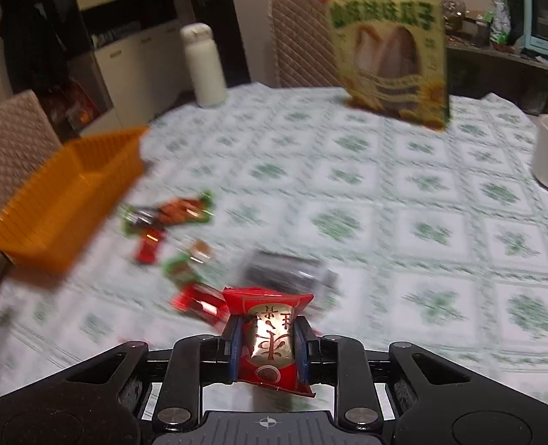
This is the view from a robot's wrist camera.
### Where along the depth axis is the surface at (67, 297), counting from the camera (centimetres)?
30.7 cm

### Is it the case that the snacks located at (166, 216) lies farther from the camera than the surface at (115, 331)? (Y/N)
Y

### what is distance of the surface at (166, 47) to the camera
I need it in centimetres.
251.6 cm

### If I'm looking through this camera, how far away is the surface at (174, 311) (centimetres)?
27.4 cm

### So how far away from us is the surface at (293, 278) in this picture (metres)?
0.257 m

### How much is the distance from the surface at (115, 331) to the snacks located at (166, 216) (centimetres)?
14.4 cm

